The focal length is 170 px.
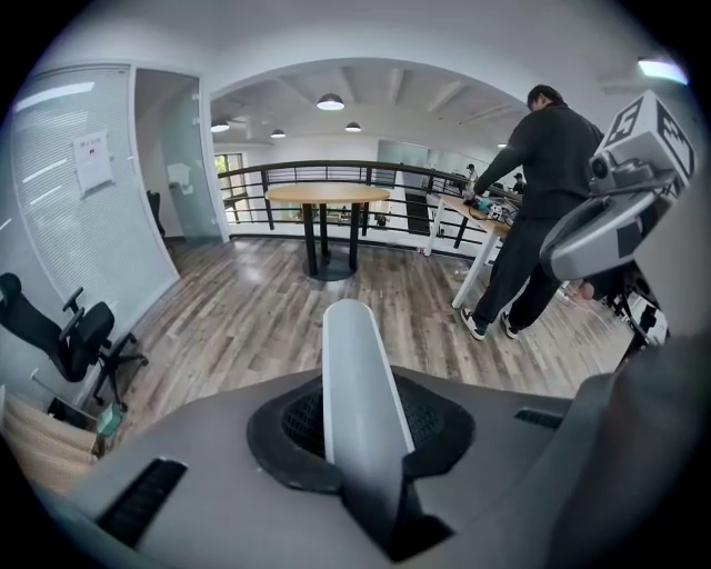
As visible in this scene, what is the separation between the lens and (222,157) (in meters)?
4.451

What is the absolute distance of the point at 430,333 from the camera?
1107mm

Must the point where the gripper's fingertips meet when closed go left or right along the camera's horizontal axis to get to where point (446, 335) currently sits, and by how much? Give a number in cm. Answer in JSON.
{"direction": "right", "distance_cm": 63.9}

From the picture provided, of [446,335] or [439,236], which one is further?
[439,236]

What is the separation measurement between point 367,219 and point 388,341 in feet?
4.985

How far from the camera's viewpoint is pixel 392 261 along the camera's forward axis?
1.842 m

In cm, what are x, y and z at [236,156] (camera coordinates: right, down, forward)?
(-491.8, -528.3, 496.6)

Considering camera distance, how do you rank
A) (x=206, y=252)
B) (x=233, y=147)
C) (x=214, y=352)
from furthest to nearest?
(x=233, y=147) → (x=206, y=252) → (x=214, y=352)

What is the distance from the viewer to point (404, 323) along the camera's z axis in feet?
3.831

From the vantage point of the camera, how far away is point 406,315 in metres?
1.235

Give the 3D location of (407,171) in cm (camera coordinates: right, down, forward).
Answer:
(57.3, -128.0, 164.0)

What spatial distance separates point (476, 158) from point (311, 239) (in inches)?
355.68

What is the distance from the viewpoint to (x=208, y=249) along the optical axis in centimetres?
191.3

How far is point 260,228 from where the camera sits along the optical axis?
7.329 ft

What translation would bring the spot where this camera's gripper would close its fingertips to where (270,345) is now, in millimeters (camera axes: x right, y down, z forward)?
(-552, 329, 854)

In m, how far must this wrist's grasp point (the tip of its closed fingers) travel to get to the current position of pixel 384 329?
1.058

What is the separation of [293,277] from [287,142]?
7620 mm

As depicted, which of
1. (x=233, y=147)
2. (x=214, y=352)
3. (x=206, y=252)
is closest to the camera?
(x=214, y=352)

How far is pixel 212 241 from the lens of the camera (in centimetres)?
206.6

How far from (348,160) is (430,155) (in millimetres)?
7200

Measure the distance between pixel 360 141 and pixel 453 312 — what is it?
7500 millimetres

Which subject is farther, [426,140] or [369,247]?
[426,140]

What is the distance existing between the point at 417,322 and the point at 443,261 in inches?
45.73

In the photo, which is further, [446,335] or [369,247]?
[369,247]

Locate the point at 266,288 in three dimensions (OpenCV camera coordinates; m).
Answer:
(-0.792, 0.030, 1.369)

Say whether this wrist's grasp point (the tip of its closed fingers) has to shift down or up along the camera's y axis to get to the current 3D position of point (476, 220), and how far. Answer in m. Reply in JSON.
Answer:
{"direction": "up", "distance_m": 0.511}

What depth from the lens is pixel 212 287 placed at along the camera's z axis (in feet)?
4.366
